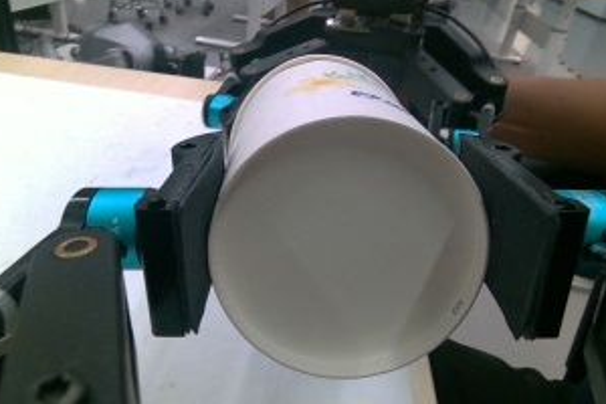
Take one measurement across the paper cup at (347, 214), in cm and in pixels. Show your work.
Actual span ≈ 5.1 cm
Endpoints: (234, 322), (431, 136)
Span in pixels = √((431 − 234)² + (322 − 136)²) = 271 px
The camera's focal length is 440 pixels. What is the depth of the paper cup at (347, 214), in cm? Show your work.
Depth = focal length × actual span ÷ span in pixels = 440 × 5.1 ÷ 271 = 8.3 cm
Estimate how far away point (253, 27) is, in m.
2.651
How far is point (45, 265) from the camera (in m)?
0.061
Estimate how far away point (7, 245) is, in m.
0.278
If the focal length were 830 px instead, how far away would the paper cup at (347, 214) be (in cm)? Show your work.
Depth = focal length × actual span ÷ span in pixels = 830 × 5.1 ÷ 271 = 15.6 cm
